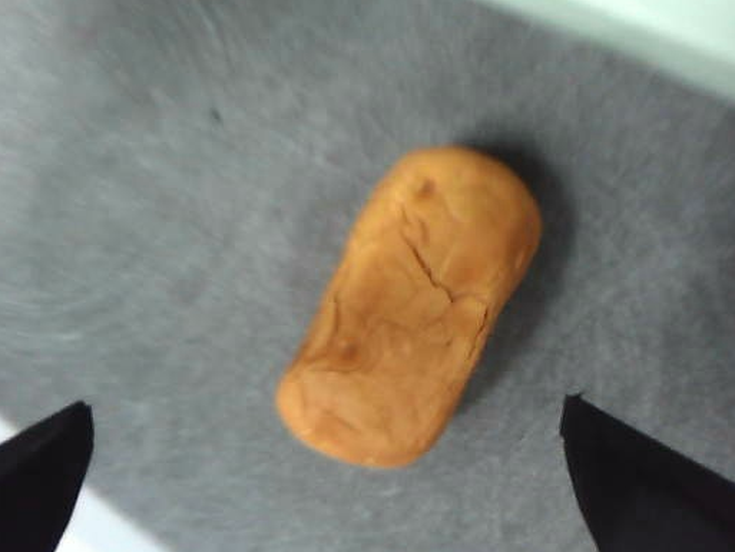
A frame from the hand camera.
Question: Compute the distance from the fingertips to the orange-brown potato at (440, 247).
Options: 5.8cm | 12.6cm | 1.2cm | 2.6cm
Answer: 5.8cm

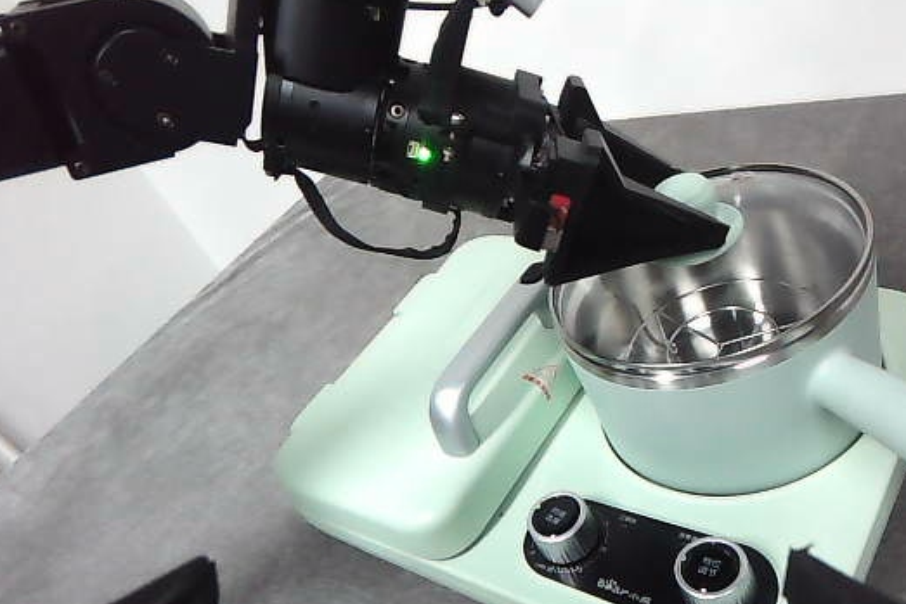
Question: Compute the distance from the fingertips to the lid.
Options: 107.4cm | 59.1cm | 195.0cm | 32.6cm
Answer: 32.6cm

